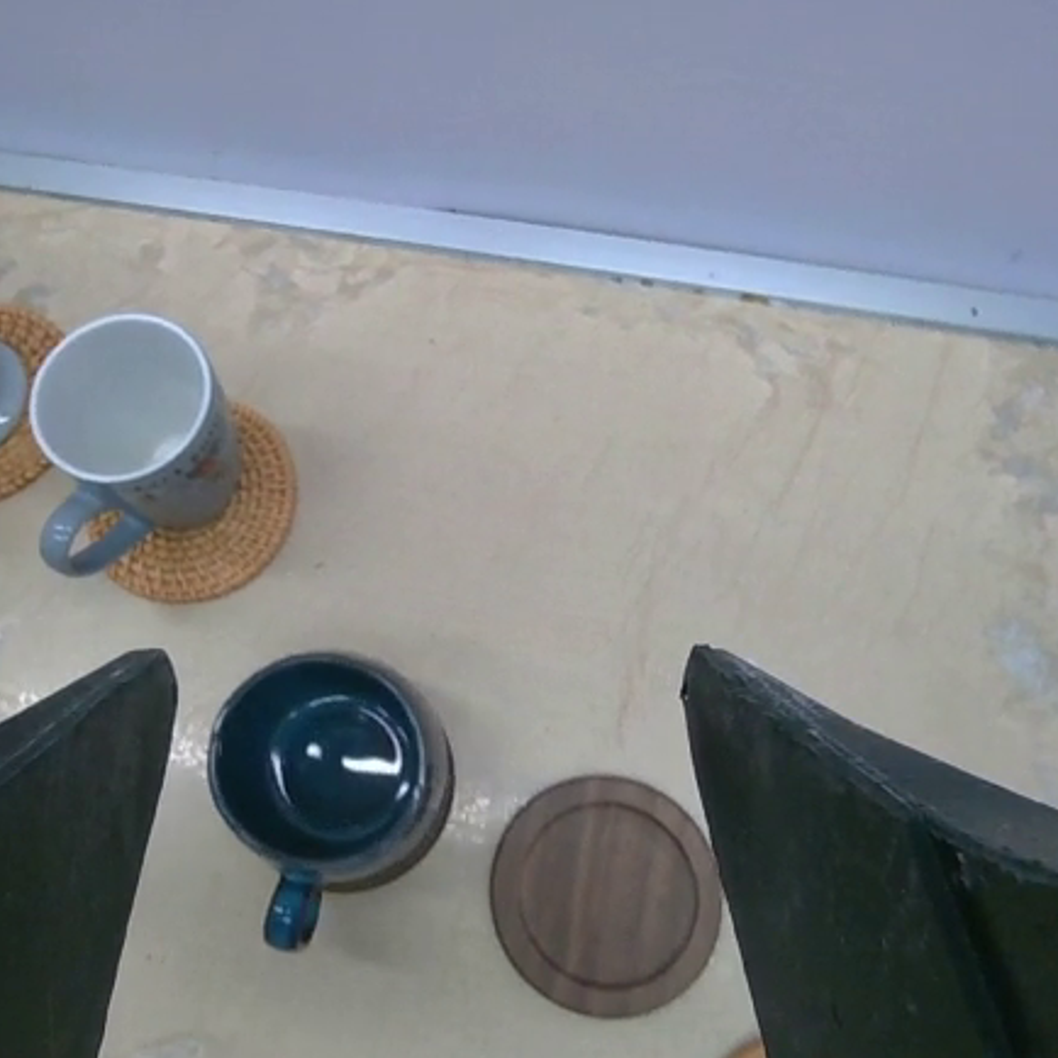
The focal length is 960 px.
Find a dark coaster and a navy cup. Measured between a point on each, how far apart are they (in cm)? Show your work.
Dark coaster: pixel (603, 869), depth ≈ 37.7 cm
Navy cup: pixel (332, 773), depth ≈ 39.0 cm
Difference across the image ≈ 11.3 cm
Depth difference = 39.0 − 37.7 = 1.3 cm
Total distance = √(difference across the image² + depth difference²) = √(11.3² + 1.3²) = 11.4 cm
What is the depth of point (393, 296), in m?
0.467
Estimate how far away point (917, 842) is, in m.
0.079
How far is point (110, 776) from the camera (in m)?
0.121
